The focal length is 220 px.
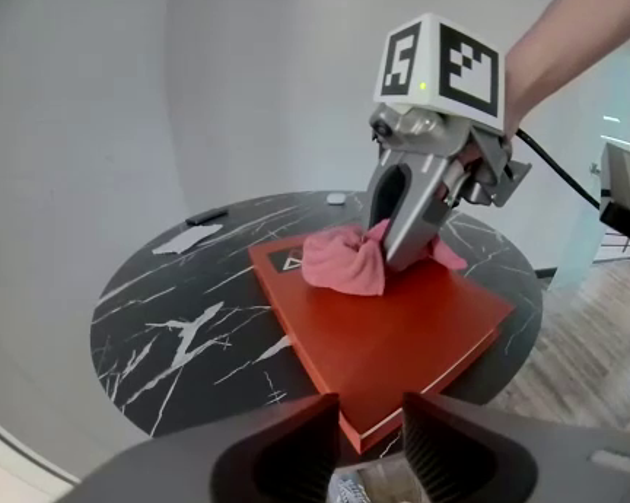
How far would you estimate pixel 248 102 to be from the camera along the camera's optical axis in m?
0.841

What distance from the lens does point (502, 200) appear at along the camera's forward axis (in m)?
0.157

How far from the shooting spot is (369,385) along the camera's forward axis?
0.103 meters

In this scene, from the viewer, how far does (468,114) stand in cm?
10.2

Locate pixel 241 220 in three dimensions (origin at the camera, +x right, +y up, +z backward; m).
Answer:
(-0.172, 0.072, -0.527)

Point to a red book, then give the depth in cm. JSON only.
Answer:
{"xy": [385, 328], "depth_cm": 13.9}

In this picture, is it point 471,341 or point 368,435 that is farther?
point 471,341

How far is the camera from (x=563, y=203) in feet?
2.944

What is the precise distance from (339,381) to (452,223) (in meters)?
0.424

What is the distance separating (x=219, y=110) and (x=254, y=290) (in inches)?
36.22

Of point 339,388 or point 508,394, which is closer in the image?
point 339,388

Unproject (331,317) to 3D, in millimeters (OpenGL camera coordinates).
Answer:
(11, -48, -157)

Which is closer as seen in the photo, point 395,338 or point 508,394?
point 395,338

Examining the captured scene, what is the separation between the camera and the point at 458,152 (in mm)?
115

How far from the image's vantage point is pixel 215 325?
0.212m

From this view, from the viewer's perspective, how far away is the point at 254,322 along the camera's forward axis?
209mm

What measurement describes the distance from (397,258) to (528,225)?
151.7cm

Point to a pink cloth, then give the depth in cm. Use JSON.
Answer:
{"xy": [346, 261], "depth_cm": 15.9}

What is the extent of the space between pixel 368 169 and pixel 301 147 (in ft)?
0.990
